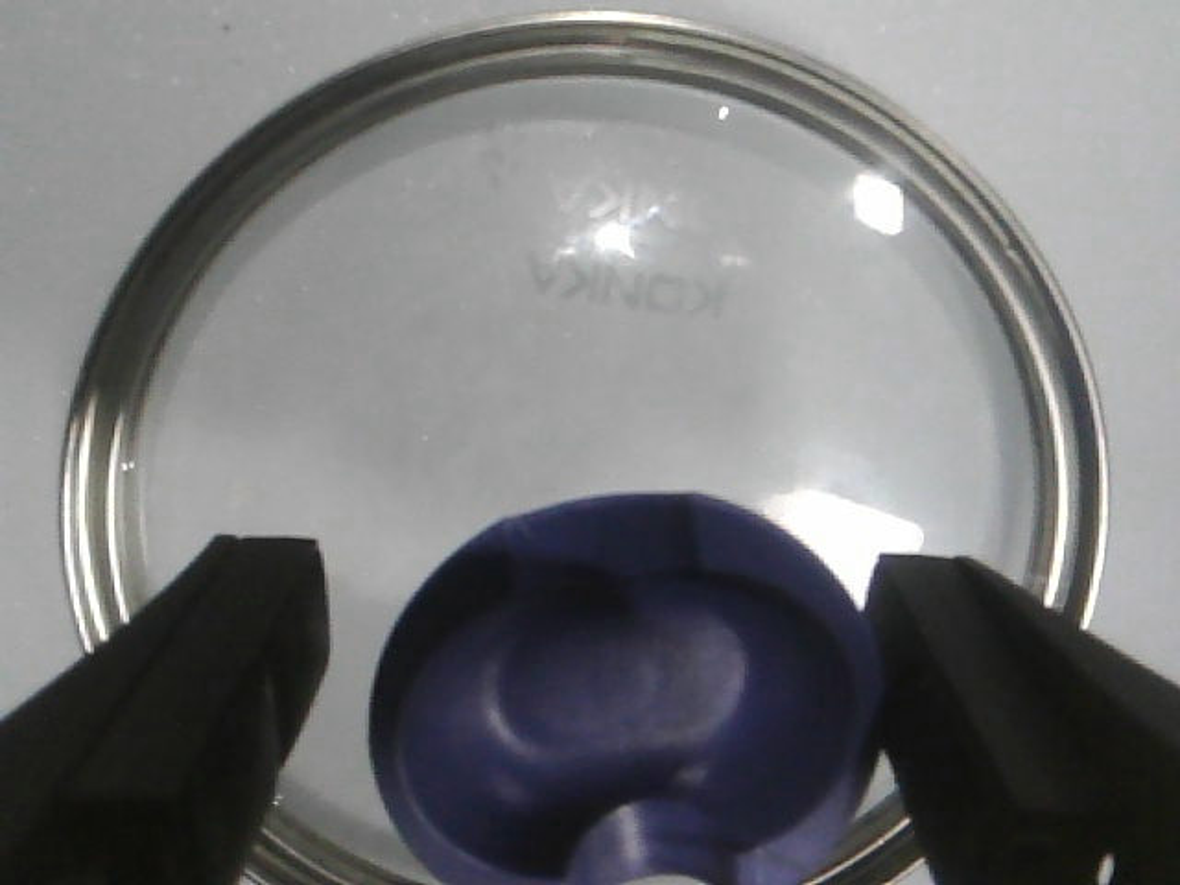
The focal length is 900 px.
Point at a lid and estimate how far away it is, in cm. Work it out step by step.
Pixel: (452, 253)
Edges: (74, 598), (1013, 225)
Size in the image = sqrt((1013 - 74)^2 + (598 - 225)^2) = 1010 px
True size ≈ 17.1 cm
Distance = focal length * true size / size in the image = 900 * 17.1 / 1010 = 15.2 cm
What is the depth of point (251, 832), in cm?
8.3
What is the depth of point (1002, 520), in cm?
16.7
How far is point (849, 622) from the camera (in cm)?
10.3
